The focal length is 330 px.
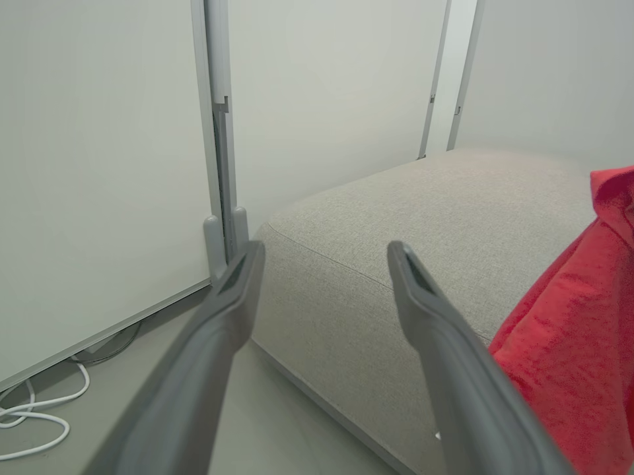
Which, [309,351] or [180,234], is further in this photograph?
[180,234]

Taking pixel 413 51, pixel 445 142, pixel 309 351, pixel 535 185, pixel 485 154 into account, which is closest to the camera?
pixel 309 351

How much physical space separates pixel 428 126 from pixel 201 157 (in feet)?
3.856

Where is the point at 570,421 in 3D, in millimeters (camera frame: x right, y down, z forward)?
(156, 114, 187)

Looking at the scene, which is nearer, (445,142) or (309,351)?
(309,351)

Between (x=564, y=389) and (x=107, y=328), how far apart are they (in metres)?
0.752

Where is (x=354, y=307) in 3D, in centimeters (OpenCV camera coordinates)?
(4.7, 8.6, 39.7)

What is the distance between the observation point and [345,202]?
0.548 m

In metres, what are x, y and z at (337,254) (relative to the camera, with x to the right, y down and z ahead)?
(0.028, 0.022, 0.437)

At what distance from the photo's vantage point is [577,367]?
181mm

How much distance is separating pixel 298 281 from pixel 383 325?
0.141 meters

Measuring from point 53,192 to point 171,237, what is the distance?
226 millimetres

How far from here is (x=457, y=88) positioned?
1.330 m

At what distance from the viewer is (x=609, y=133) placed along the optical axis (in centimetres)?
105.1

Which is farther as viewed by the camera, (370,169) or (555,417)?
(370,169)

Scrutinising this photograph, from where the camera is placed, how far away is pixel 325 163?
101.7cm

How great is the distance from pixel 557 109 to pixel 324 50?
925 millimetres

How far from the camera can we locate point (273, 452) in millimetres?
537

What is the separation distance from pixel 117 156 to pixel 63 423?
0.473 meters

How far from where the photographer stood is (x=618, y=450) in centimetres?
18.4

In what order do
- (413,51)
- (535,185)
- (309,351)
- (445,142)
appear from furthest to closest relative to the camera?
(445,142), (413,51), (535,185), (309,351)

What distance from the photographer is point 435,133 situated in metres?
1.485

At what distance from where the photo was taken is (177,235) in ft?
2.356
